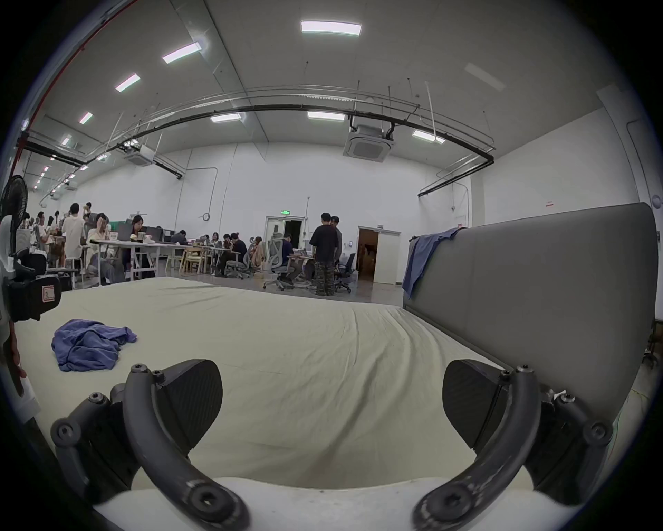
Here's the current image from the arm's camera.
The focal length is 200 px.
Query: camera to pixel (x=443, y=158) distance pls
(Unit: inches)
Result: 247.7 inches
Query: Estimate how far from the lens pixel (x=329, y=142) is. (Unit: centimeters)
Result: 689.6 centimeters
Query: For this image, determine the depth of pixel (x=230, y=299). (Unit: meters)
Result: 1.031 meters
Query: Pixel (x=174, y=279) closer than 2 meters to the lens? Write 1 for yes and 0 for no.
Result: 1
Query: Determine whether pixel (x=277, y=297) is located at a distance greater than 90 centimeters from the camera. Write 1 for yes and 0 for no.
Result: 1
